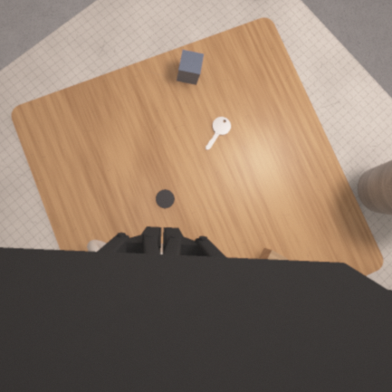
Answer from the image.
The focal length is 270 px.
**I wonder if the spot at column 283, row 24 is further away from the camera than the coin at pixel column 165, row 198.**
Yes

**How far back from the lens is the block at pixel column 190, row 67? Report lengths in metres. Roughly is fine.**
~0.31 metres

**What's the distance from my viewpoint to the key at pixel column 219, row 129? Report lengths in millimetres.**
~336 millimetres

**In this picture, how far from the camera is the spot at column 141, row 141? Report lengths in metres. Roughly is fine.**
~0.32 metres

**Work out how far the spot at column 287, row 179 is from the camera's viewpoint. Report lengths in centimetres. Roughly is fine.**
~35 centimetres

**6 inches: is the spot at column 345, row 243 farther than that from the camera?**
Yes

